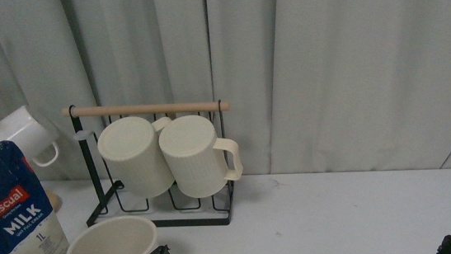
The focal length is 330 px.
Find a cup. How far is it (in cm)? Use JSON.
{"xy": [191, 147], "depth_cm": 42.4}
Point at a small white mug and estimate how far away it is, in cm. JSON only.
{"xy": [31, 134], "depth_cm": 49.2}
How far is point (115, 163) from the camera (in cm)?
42.5
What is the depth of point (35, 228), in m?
0.336
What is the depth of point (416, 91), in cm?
54.3
